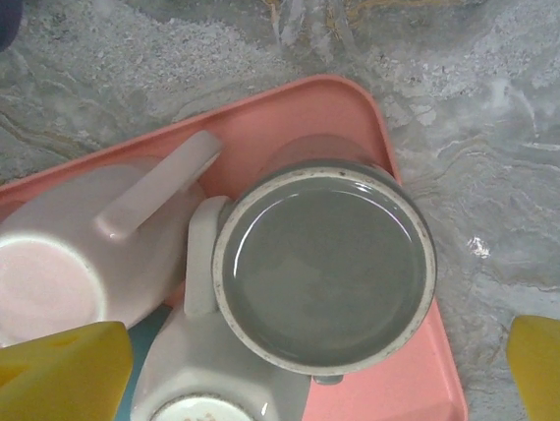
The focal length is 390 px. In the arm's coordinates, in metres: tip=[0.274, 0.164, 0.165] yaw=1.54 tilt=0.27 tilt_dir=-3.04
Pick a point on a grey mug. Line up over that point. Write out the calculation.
Grey mug: pixel (324, 270)
Spot straight below the gripper: (323, 278)
Error right in the picture ≈ 0.001 m
Error up in the picture ≈ 0.003 m
Picture right, in the arm's axes = (cos(yaw), sin(yaw)) = (cos(1.54), sin(1.54)) = (0.031, 1.000)
Picture up, in the arm's axes = (-sin(yaw), cos(yaw)) = (-1.000, 0.031)
Move = error right · picture right + error up · picture up = 0.001 · (0.031, 1.000) + 0.003 · (-1.000, 0.031) = (-0.003, 0.001) m
New position = tip + move = (0.274, 0.164) + (-0.003, 0.001) = (0.271, 0.165) m
Distance to move = √((-0.003)² + 0.001²) = 0.003 m
Lined up before moving (within 0.02 m)? 0.003 < 0.02, so yes
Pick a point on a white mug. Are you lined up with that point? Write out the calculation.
White mug: pixel (197, 389)
Spot straight below the gripper: (323, 278)
Error right in the picture ≈ -0.047 m
Error up in the picture ≈ -0.043 m
Picture right, in the arm's axes = (cos(yaw), sin(yaw)) = (cos(1.54), sin(1.54)) = (0.031, 1.000)
Picture up, in the arm's axes = (-sin(yaw), cos(yaw)) = (-1.000, 0.031)
Move = error right · picture right + error up · picture up = -0.047 · (0.031, 1.000) + (-0.043) · (-1.000, 0.031) = (0.042, -0.048) m
New position = tip + move = (0.274, 0.164) + (0.042, -0.048) = (0.316, 0.116) m
Distance to move = √(0.042² + (-0.048)²) = 0.064 m
Lined up (within 0.02 m)? 0.064 ≥ 0.02, so no
